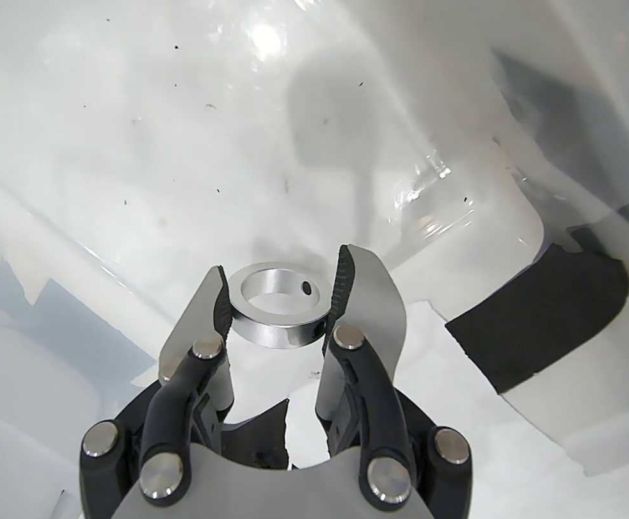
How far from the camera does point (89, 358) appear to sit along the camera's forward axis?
9.01 inches

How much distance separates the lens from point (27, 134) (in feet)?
0.47

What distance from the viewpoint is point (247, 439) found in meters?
0.15

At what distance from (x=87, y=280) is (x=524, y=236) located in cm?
24.4

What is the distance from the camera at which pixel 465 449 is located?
70 mm

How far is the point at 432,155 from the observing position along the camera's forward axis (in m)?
0.13

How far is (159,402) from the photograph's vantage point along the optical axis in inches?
2.71

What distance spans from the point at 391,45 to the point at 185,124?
90 mm

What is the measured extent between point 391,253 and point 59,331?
0.24 m

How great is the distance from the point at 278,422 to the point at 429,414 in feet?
0.38

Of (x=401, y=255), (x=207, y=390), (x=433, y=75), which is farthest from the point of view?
(x=401, y=255)

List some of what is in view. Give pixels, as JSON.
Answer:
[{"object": "clear plastic tray", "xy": [107, 150]}, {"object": "silver metal ring", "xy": [272, 333]}]

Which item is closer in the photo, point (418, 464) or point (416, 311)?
point (418, 464)

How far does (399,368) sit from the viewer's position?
0.19m

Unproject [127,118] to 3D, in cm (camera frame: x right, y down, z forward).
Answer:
(-8.6, -6.4, 13.6)

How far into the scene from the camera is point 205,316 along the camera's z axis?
98 millimetres

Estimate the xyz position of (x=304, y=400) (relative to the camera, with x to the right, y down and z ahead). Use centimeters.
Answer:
(-0.9, 10.0, 21.4)

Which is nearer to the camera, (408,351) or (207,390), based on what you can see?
(207,390)
